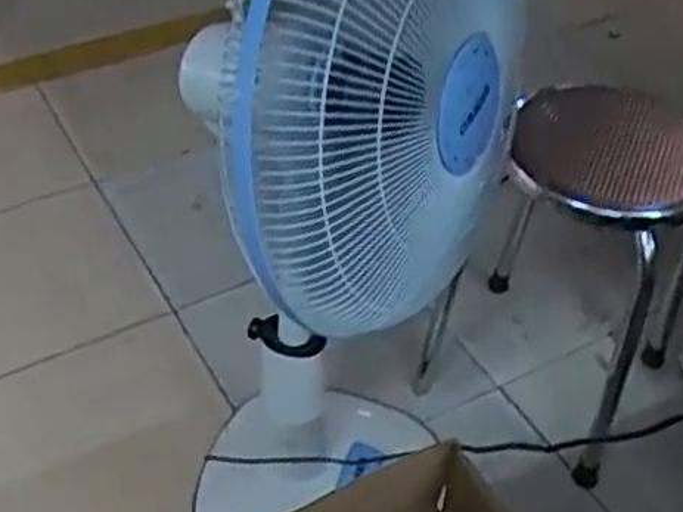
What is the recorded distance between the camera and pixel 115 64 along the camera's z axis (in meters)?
2.218

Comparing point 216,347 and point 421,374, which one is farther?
point 216,347

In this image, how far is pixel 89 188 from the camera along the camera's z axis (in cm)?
183.6

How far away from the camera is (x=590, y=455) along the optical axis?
4.602ft

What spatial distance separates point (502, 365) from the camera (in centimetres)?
152.5

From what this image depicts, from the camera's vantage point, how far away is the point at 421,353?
4.768 ft

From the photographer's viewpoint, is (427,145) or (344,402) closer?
(427,145)

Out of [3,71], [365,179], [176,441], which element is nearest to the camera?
[365,179]

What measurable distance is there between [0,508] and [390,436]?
618mm

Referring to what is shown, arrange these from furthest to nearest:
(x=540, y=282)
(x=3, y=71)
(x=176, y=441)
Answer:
(x=3, y=71)
(x=540, y=282)
(x=176, y=441)

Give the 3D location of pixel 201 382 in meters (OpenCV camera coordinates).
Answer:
(-0.224, 0.203, 1.460)

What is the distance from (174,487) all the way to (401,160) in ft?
2.698

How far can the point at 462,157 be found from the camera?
79.9 centimetres

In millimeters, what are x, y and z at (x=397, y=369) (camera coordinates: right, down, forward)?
(89, 180, 1467)

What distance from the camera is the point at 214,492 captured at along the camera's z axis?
130.1cm

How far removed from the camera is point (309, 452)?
1.237 metres

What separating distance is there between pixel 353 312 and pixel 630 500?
0.749 m

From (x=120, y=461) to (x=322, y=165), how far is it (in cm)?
90.2

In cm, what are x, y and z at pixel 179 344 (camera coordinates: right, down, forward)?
(-26.4, 14.4, 148.3)

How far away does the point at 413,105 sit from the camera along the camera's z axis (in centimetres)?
72.1

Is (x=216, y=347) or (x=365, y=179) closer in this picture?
(x=365, y=179)

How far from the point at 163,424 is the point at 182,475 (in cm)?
11.4

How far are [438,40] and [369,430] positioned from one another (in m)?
0.912
